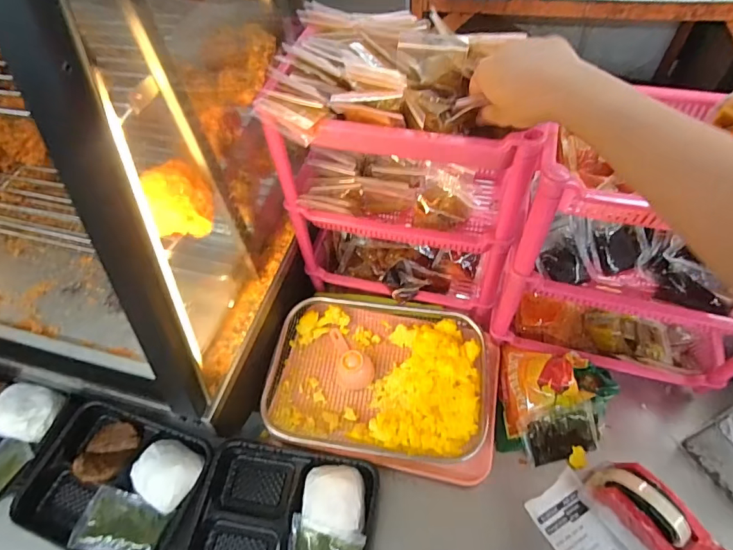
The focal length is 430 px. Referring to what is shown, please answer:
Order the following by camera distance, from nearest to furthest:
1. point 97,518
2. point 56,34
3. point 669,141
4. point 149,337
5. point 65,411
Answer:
point 56,34, point 669,141, point 149,337, point 97,518, point 65,411

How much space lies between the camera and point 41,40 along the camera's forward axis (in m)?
0.245

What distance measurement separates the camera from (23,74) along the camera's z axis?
0.254 m

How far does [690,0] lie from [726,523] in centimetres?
157.6

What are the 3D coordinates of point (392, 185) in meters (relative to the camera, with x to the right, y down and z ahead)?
(0.033, -0.116, 0.563)

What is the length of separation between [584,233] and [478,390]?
243 millimetres

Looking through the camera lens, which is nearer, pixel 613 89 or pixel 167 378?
pixel 613 89

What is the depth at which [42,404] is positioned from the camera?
1.991ft

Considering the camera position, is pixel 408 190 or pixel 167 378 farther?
pixel 408 190

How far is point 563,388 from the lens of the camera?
536 mm

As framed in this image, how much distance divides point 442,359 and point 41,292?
563 mm

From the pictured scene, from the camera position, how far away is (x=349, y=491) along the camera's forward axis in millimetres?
514

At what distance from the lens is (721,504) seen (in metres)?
0.533

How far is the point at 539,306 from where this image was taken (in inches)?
25.95

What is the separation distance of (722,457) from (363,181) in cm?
55.3

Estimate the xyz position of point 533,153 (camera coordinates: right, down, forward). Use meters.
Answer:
(0.157, -0.113, 0.408)

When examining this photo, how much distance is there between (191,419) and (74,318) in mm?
230

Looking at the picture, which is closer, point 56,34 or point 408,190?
point 56,34

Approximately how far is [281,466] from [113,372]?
24.0 cm

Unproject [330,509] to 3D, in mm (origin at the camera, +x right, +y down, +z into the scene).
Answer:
(-42, 273, 504)

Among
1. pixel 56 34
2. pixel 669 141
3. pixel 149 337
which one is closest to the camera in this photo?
pixel 56 34

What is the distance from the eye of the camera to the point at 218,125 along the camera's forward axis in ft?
1.529

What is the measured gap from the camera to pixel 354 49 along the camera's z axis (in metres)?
0.472
